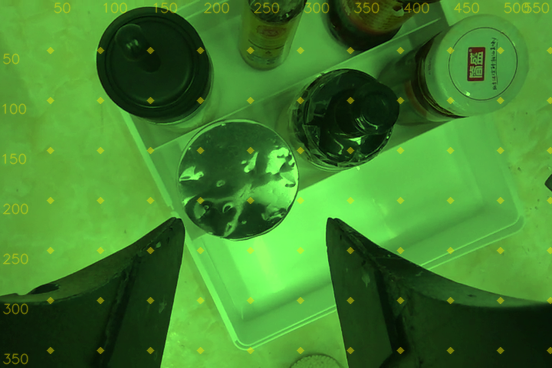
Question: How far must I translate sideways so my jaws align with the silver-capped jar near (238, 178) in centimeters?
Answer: 0.7 to the left

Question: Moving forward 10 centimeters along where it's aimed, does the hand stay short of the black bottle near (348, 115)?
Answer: no

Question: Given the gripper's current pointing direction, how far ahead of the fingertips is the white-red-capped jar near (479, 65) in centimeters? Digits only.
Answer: 10.8

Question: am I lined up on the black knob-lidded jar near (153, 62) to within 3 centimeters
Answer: no

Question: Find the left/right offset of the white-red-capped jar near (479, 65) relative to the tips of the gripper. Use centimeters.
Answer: 14.1 to the right

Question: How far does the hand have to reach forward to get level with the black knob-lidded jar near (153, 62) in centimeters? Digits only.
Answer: 7.8

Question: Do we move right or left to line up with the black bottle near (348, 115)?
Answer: right

